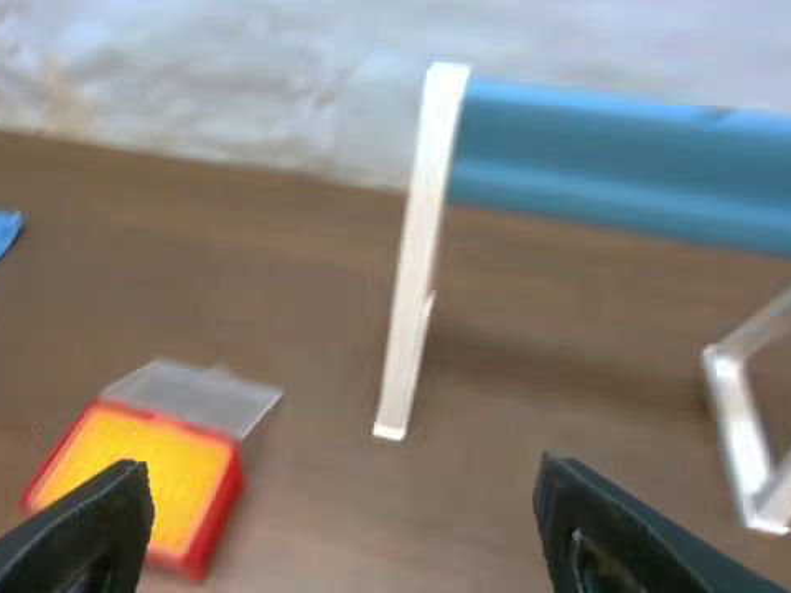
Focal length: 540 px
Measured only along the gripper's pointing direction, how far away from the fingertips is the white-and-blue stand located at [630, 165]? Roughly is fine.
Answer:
23 centimeters.
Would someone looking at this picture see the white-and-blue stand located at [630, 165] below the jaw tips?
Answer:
No.
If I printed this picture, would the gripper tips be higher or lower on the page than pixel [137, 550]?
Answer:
In the picture, the gripper tips appear higher than pixel [137, 550].
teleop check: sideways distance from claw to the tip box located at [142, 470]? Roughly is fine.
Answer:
I'd say 4 centimeters to the left.
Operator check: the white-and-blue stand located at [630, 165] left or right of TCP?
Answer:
Easy: right.
